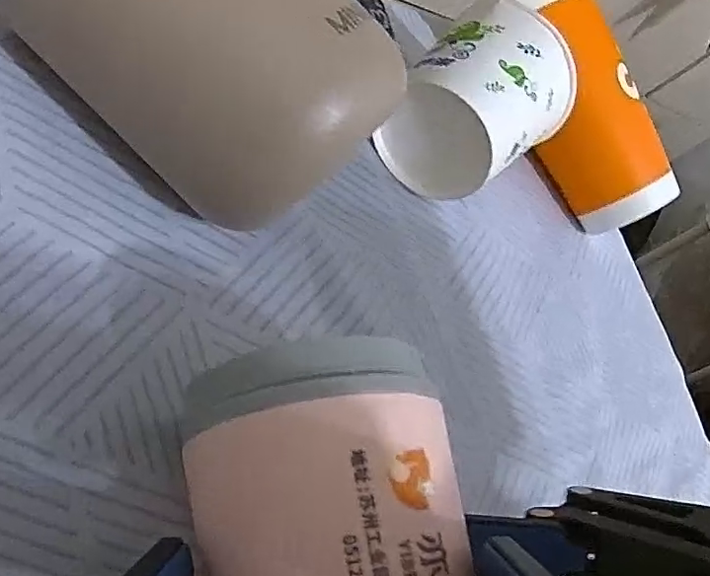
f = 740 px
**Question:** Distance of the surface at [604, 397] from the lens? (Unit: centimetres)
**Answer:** 33.5 cm.

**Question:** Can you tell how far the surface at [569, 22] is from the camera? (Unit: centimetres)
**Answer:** Around 34.8 cm.

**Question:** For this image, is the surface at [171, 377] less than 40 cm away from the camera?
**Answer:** yes

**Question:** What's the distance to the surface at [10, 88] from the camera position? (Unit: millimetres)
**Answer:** That's 195 mm.

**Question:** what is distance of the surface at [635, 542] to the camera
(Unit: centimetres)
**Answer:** Depth: 17.9 cm.

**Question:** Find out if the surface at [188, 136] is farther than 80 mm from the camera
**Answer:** yes

